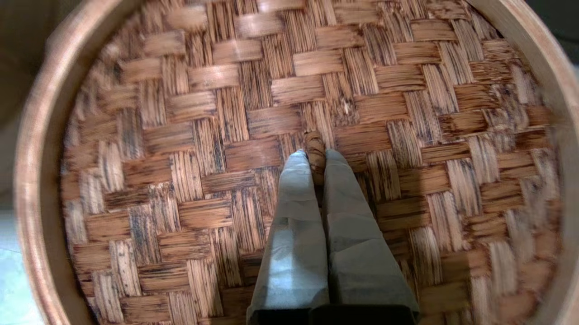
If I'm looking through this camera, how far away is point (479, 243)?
5.5in
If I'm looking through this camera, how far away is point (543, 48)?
5.7in
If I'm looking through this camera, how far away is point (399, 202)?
5.4in
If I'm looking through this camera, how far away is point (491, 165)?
5.5in
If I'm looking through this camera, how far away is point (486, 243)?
5.5in
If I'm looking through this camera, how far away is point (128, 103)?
5.7in
